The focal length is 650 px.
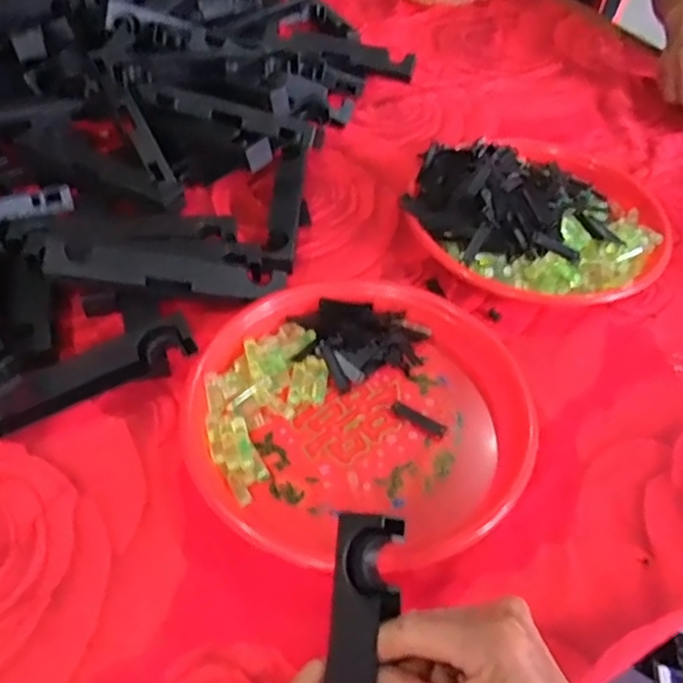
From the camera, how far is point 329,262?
62.9 centimetres

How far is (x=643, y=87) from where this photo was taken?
2.755ft

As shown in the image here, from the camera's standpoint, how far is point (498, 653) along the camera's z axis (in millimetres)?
284

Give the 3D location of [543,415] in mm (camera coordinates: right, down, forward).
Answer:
(154, 57, 492)

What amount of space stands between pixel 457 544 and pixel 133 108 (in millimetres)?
538

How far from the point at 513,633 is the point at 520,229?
14.98 inches

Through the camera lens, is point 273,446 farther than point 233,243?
No

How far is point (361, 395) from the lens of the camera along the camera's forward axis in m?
0.511

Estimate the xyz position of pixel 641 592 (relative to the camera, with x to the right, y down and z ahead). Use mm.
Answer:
(195, 163, 419)

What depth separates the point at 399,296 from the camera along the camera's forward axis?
21.96 inches

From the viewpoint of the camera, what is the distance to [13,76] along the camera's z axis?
72.7 centimetres

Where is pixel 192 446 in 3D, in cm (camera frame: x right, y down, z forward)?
(-10.6, 7.5, 45.8)

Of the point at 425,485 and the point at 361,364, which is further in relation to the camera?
the point at 361,364

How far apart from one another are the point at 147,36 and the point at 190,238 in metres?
0.314

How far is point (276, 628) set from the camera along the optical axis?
397mm

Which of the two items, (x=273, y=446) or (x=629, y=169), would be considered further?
(x=629, y=169)

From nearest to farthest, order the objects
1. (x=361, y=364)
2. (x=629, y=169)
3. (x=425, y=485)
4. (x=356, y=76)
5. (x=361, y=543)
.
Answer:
(x=361, y=543) → (x=425, y=485) → (x=361, y=364) → (x=629, y=169) → (x=356, y=76)

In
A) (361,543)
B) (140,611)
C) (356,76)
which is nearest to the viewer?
(361,543)

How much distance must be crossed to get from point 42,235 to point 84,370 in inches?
4.92

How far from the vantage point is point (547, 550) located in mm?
437

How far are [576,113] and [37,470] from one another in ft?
2.377

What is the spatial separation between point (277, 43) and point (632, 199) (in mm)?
485

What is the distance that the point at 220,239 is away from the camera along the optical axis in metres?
0.575
